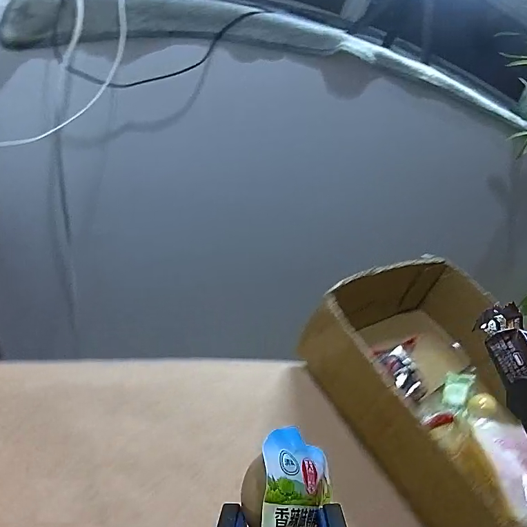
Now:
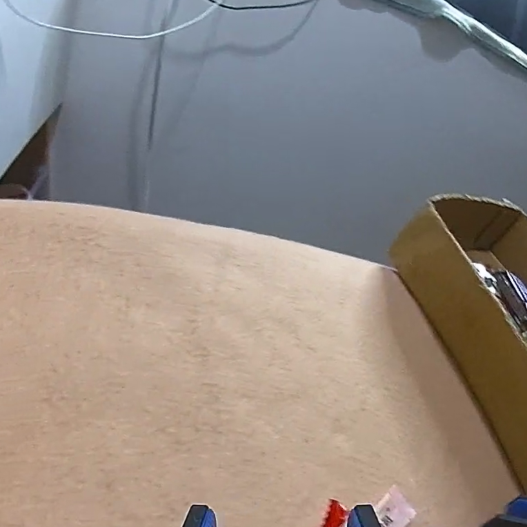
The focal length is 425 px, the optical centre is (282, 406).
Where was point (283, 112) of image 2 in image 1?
[196, 184]
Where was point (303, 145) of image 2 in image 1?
[223, 213]
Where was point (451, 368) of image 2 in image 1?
[376, 468]
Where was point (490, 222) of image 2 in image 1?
[411, 284]
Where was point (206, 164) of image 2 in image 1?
[131, 248]
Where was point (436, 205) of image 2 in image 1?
[338, 294]
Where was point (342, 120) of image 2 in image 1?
[258, 181]
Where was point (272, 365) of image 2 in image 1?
[175, 517]
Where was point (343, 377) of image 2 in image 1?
hidden
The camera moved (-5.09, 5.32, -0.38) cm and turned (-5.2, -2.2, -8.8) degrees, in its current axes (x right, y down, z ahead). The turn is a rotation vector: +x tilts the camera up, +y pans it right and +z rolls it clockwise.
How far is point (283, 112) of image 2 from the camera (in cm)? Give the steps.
In image 1: (196, 184)
Lens distortion: too large to triangulate
Depth by eye ≈ 52.1 cm
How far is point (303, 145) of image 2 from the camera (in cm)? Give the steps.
In image 1: (223, 213)
Lens distortion: too large to triangulate
Depth by eye ≈ 57.5 cm
